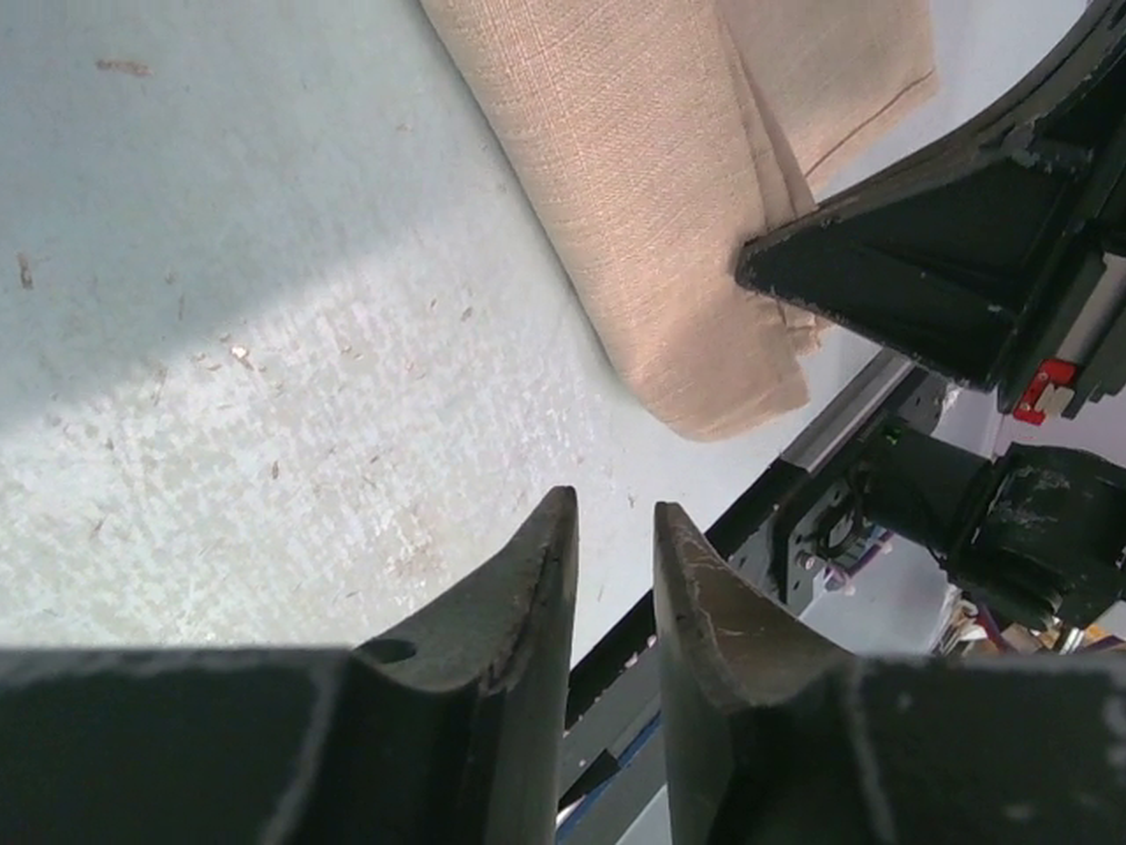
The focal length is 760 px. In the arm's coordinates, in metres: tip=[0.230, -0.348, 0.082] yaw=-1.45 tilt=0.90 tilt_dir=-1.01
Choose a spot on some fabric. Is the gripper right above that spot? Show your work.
Fabric: at (664, 104)
Where the gripper would land: (400, 400)
Offset right in the picture ≈ 0.077 m
Offset up in the picture ≈ 0.062 m
Picture right, in the arm's axes = (cos(yaw), sin(yaw)) = (cos(-1.45), sin(-1.45)) = (0.121, -0.993)
Picture up, in the arm's axes = (-sin(yaw), cos(yaw)) = (0.993, 0.121)
Move = offset right * picture right + offset up * picture up = 0.077 * (0.121, -0.993) + 0.062 * (0.993, 0.121) = (0.071, -0.069) m
Target = tip + move = (0.230, -0.348) + (0.071, -0.069) = (0.301, -0.417) m
Length of the move = sqrt(0.071^2 + (-0.069)^2) = 0.099 m
Lined up (within 0.02 m)? 0.099 >= 0.02, so no
